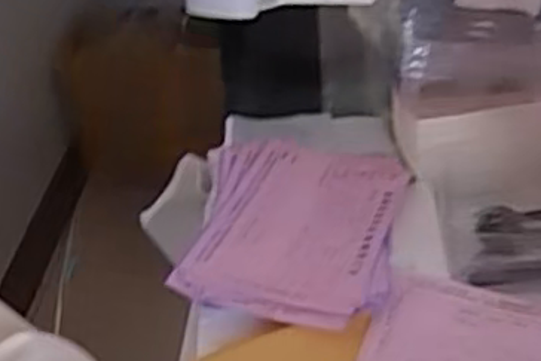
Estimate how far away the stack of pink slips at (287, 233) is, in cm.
65.8
